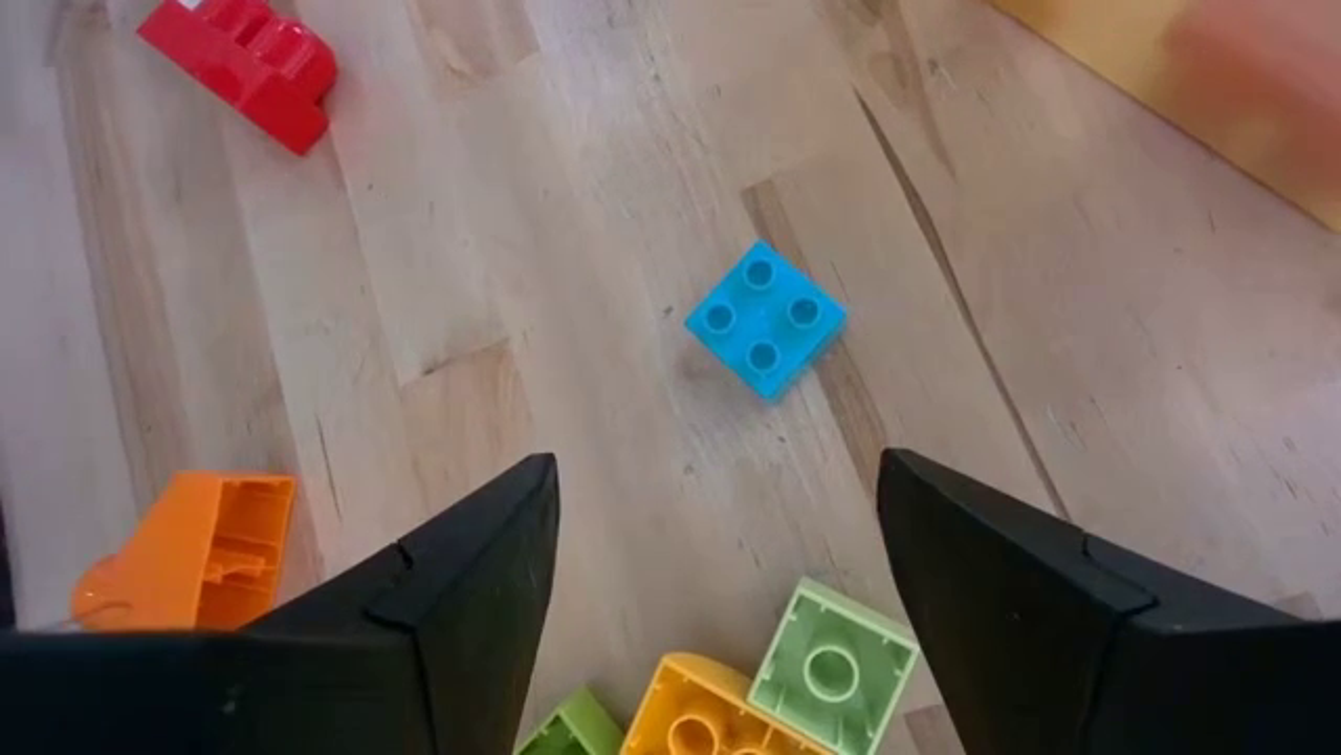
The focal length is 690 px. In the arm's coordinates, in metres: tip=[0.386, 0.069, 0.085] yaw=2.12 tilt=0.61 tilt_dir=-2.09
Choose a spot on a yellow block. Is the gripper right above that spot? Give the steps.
Yellow block: pixel (702, 720)
Where the gripper would land: (805, 490)
Error right in the image ≈ -0.025 m
Error up in the image ≈ -0.058 m
Image right, in the arm's axes = (cos(yaw), sin(yaw)) = (cos(2.12), sin(2.12)) = (-0.522, 0.853)
Image up, in the arm's axes = (-sin(yaw), cos(yaw)) = (-0.853, -0.522)
Move = error right × image right + error up × image up = -0.025 × (-0.522, 0.853) + (-0.058) × (-0.853, -0.522) = (0.063, 0.009) m
Goal = tip + move = (0.386, 0.069) + (0.063, 0.009) = (0.449, 0.078) m
Length of the move = √(0.063² + 0.009²) = 0.064 m
Lined up (within 0.02 m)? 0.064 ≥ 0.02, so no
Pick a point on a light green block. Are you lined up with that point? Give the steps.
Light green block: pixel (832, 670)
Where the gripper would land: (805, 490)
Error right in the image ≈ 0.008 m
Error up in the image ≈ -0.044 m
Image right, in the arm's axes = (cos(yaw), sin(yaw)) = (cos(2.12), sin(2.12)) = (-0.522, 0.853)
Image up, in the arm's axes = (-sin(yaw), cos(yaw)) = (-0.853, -0.522)
Move = error right × image right + error up × image up = 0.008 × (-0.522, 0.853) + (-0.044) × (-0.853, -0.522) = (0.033, 0.030) m
Goal = tip + move = (0.386, 0.069) + (0.033, 0.030) = (0.419, 0.099) m
Length of the move = √(0.033² + 0.030²) = 0.045 m
Lined up (within 0.02 m)? 0.045 ≥ 0.02, so no
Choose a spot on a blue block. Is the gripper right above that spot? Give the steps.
Blue block: pixel (765, 315)
Where the gripper would land: (805, 490)
Error right in the image ≈ -0.007 m
Error up in the image ≈ 0.046 m
Image right, in the arm's axes = (cos(yaw), sin(yaw)) = (cos(2.12), sin(2.12)) = (-0.522, 0.853)
Image up, in the arm's axes = (-sin(yaw), cos(yaw)) = (-0.853, -0.522)
Move = error right × image right + error up × image up = -0.007 × (-0.522, 0.853) + 0.046 × (-0.853, -0.522) = (-0.036, -0.030) m
Goal = tip + move = (0.386, 0.069) + (-0.036, -0.030) = (0.350, 0.039) m
Length of the move = √((-0.036)² + (-0.030)²) = 0.047 m
Lined up (within 0.02 m)? 0.047 ≥ 0.02, so no
